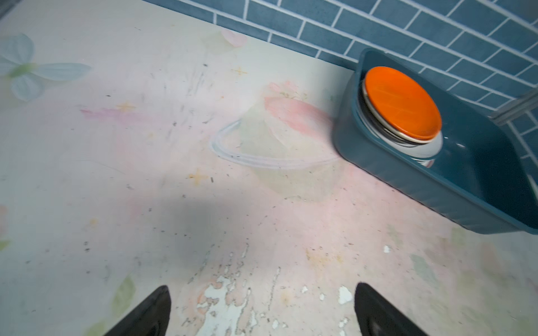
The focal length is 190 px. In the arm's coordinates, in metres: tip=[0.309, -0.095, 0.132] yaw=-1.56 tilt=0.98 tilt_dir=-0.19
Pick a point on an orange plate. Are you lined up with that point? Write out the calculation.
Orange plate: at (402, 102)
Spot straight below the gripper: (226, 291)
Error right in the picture: about 0.276 m
Error up in the picture: about 0.271 m
Picture right, in the arm's axes = (cos(yaw), sin(yaw)) = (cos(-1.56), sin(-1.56)) = (0.011, -1.000)
Picture up, in the arm's axes = (-sin(yaw), cos(yaw)) = (1.000, 0.011)
Move = error right * picture right + error up * picture up = 0.276 * (0.011, -1.000) + 0.271 * (1.000, 0.011) = (0.274, -0.273) m
New position = tip + move = (0.309, -0.095) + (0.274, -0.273) = (0.583, -0.368) m
Length of the move = sqrt(0.274^2 + (-0.273)^2) = 0.387 m
Lined up (within 0.02 m)? 0.387 >= 0.02, so no
